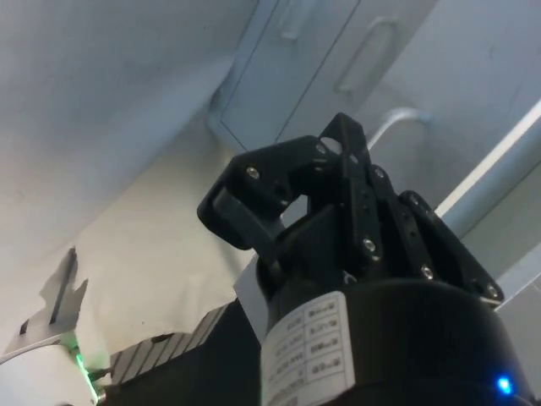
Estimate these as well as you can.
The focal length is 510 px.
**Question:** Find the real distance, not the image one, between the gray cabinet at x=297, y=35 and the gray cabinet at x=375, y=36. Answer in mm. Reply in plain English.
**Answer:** The distance is about 82 millimetres.

